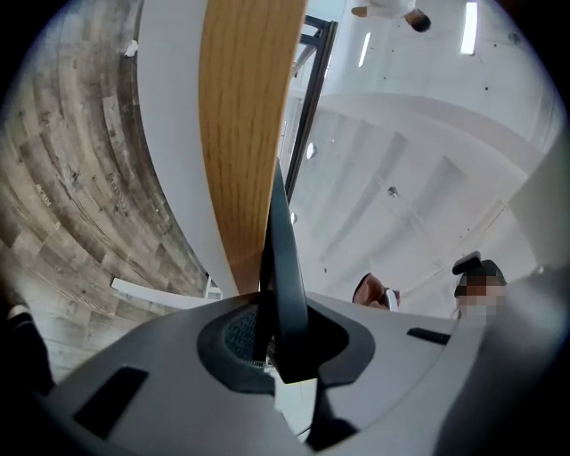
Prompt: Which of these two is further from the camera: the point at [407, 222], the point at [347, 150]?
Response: The point at [347, 150].

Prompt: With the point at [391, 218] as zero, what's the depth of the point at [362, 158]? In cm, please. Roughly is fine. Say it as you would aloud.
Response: One hundred five centimetres.

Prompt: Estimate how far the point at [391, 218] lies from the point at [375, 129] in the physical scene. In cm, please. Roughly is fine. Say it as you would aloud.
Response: Two hundred seventy-six centimetres.

